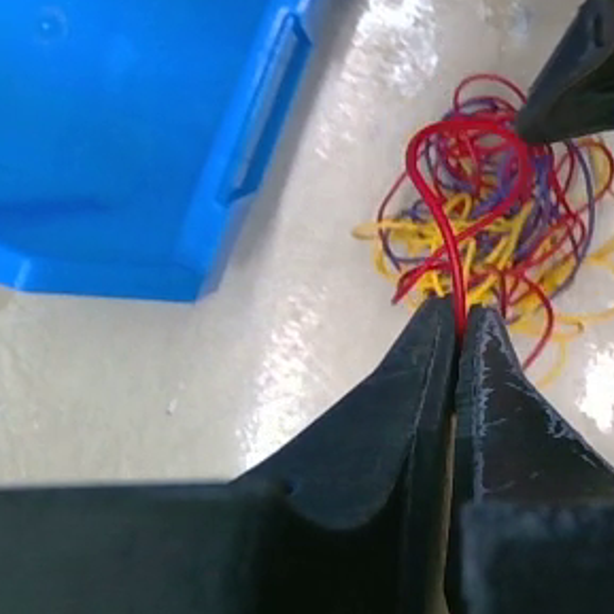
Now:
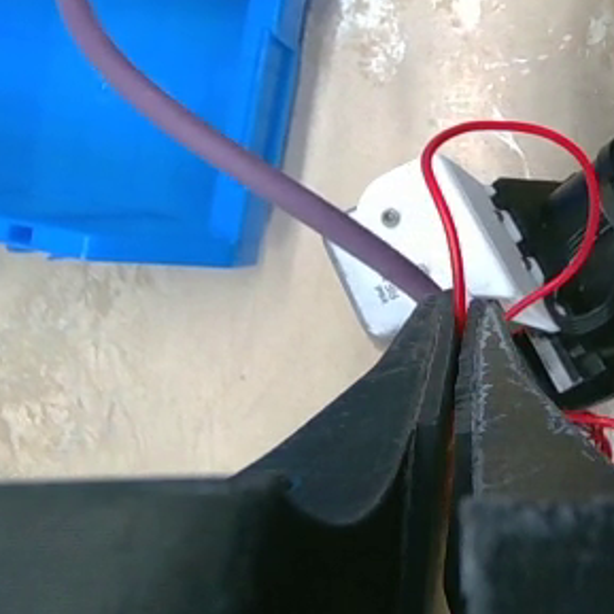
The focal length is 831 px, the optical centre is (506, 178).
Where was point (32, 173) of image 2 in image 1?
out of view
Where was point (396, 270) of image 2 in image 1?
moved
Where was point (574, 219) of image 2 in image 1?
moved
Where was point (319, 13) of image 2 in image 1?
out of view
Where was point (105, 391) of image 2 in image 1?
out of view
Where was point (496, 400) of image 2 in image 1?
on the gripper
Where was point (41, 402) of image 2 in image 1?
out of view
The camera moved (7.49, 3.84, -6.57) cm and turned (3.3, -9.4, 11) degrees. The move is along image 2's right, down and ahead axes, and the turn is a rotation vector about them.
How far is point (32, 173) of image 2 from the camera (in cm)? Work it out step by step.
Same point in image 1: out of view, so can't triangulate
Estimated depth ≈ 45.2 cm
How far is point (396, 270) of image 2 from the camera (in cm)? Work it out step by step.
Same point in image 1: it moved, so can't triangulate
Estimated depth ≈ 16.8 cm
